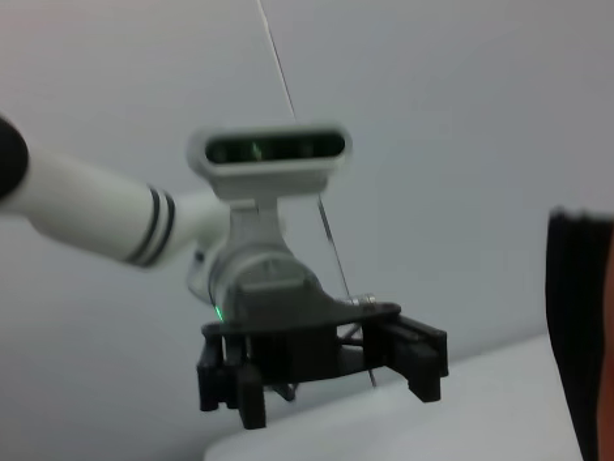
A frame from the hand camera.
**Question:** distance camera the spot at [608, 159]
(A) 43.0 cm
(B) 86.2 cm
(C) 21.4 cm
**Answer:** (B)

**Question:** Does the spot at [533, 95] lie beyond 100 cm of the camera?
(A) No
(B) Yes
**Answer:** (A)

**Question:** At what distance from the camera does the spot at [397, 7] appear?
(A) 129.0 cm
(B) 199.8 cm
(C) 53.8 cm
(D) 83.3 cm
**Answer:** (D)

**Question:** Out of the spot at [269, 132] and the spot at [459, 77], which is closer in?
(A) the spot at [269, 132]
(B) the spot at [459, 77]
**Answer:** (A)

**Question:** Depth estimate for the spot at [3, 16], please.
(A) 323.7 cm
(B) 160.9 cm
(C) 651.0 cm
(D) 80.0 cm
**Answer:** (D)

**Question:** Depth reading at the spot at [186, 362]?
(A) 83.6 cm
(B) 42.5 cm
**Answer:** (A)

